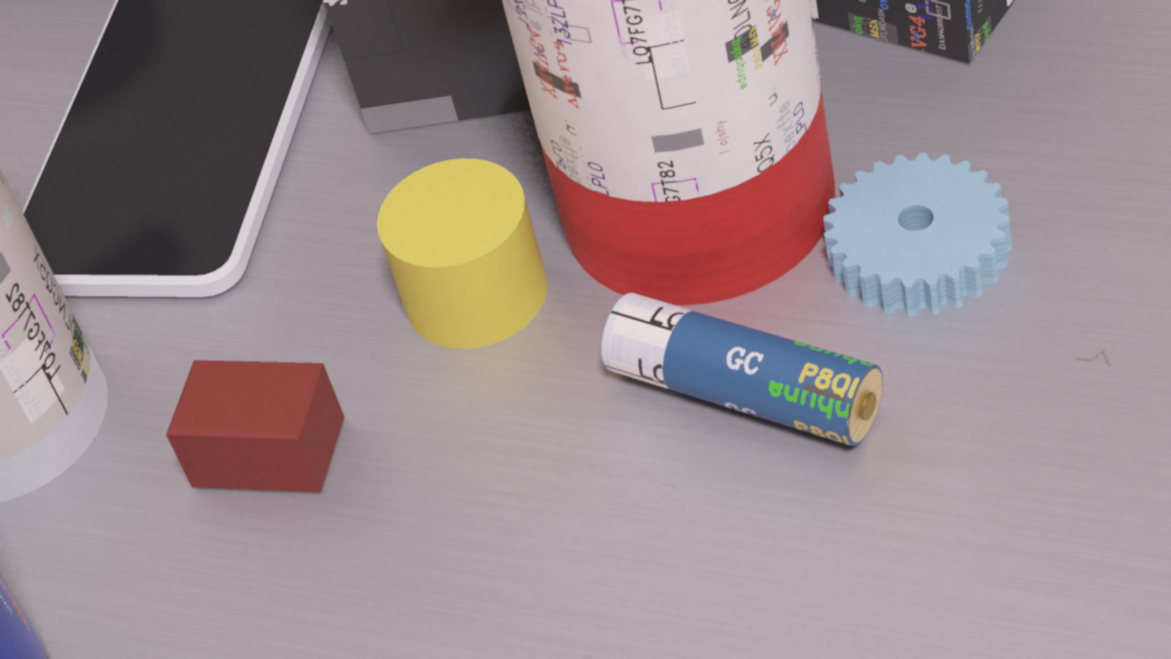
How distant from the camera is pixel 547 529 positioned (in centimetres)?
59.1

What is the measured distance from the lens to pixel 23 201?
70.8 centimetres

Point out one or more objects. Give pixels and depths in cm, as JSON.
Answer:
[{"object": "battery", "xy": [743, 368], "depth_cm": 58.9}, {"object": "block", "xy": [256, 426], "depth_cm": 59.9}]

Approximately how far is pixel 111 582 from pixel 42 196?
0.143 m

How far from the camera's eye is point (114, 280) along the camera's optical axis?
2.192 feet

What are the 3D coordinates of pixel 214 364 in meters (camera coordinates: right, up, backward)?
(-0.096, -0.009, -0.616)

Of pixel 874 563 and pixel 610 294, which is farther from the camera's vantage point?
pixel 610 294

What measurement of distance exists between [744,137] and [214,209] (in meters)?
0.170

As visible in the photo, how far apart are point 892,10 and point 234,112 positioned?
0.196 m

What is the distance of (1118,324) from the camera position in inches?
23.71

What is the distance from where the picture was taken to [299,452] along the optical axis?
0.599 meters

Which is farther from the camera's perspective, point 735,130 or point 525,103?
point 525,103

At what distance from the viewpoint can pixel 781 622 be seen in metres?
0.560

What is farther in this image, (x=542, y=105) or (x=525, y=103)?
(x=525, y=103)

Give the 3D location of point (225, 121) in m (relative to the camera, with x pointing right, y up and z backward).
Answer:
(-0.107, 0.062, -0.703)

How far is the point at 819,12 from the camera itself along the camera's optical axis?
69.4 cm

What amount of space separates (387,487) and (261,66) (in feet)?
0.553

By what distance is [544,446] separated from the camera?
0.609 metres
